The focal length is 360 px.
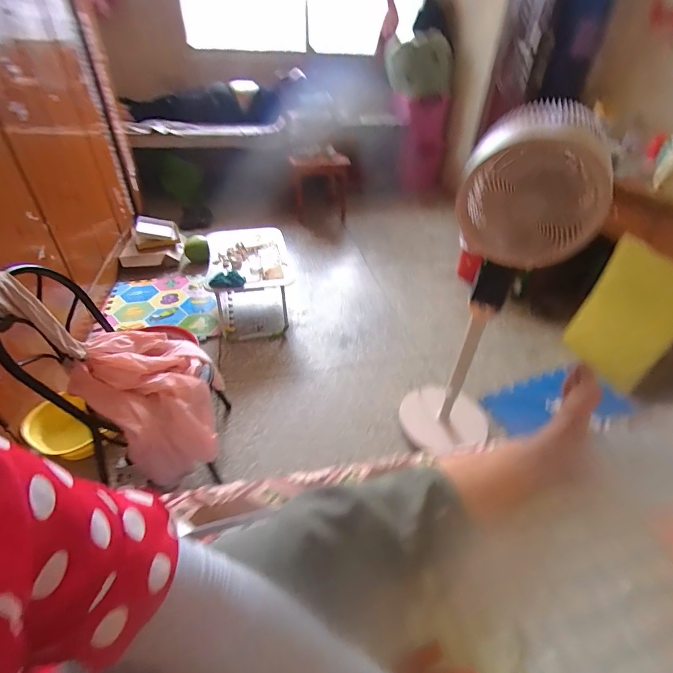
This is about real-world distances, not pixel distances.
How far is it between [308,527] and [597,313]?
61.88 inches

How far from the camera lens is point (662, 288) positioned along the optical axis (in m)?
1.333

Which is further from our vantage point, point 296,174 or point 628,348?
point 296,174

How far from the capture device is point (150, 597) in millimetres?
233

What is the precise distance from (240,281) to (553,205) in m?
1.123

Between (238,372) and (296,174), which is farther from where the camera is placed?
(296,174)

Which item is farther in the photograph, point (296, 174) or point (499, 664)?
point (296, 174)

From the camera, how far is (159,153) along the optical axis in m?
2.316

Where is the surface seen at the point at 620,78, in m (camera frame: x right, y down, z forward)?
(1.237, -1.123, 1.577)

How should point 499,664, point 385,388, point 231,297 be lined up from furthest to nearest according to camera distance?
point 231,297 > point 385,388 > point 499,664

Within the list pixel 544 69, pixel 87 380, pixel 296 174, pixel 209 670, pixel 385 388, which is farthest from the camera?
pixel 296 174

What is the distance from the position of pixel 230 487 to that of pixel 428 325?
1.341 meters

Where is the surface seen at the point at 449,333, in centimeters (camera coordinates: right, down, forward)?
(50.4, -1.5, 162.1)

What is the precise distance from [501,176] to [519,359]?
1.006m

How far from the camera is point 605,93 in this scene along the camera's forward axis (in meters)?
1.625

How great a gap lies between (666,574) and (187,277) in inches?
78.33

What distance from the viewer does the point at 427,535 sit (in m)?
0.464

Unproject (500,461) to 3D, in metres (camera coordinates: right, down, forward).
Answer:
(0.256, 0.195, 0.567)

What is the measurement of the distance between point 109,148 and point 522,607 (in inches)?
94.17

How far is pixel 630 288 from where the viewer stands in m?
1.399

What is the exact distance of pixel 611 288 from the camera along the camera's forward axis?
1.449 meters

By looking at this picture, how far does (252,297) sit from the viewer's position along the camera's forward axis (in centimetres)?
164.7

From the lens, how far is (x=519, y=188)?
0.696 meters
